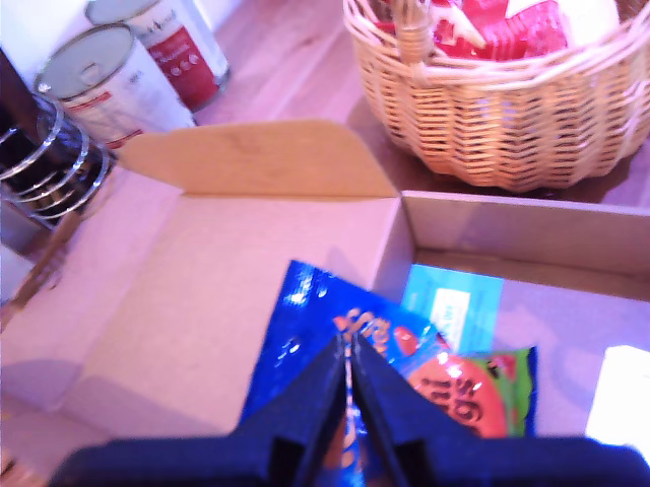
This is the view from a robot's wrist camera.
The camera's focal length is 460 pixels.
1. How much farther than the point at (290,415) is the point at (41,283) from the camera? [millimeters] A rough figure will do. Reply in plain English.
Approximately 278 mm.
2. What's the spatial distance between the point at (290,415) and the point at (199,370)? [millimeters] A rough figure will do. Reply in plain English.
Around 225 mm.
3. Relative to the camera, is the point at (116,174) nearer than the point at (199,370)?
no
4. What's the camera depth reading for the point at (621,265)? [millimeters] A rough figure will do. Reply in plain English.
I'd estimate 280 mm.
